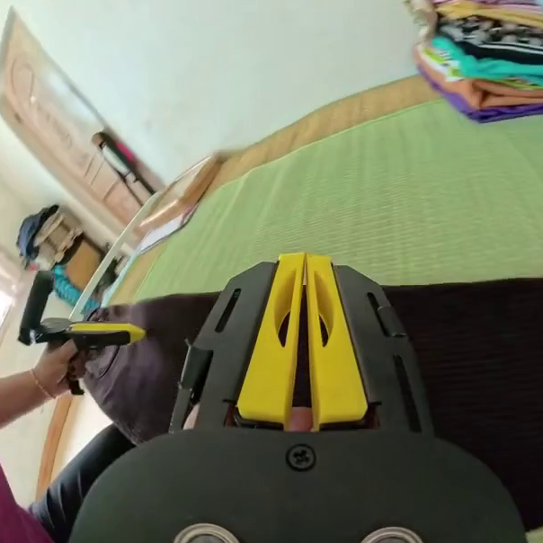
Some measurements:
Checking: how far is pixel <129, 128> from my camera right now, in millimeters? about 1206 mm
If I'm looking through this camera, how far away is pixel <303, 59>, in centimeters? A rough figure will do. about 73 cm
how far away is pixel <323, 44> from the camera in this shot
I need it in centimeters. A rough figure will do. about 66 cm
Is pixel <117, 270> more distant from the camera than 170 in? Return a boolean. false
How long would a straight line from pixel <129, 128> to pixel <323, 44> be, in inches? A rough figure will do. about 45 in
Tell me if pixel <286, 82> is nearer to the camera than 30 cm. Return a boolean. false
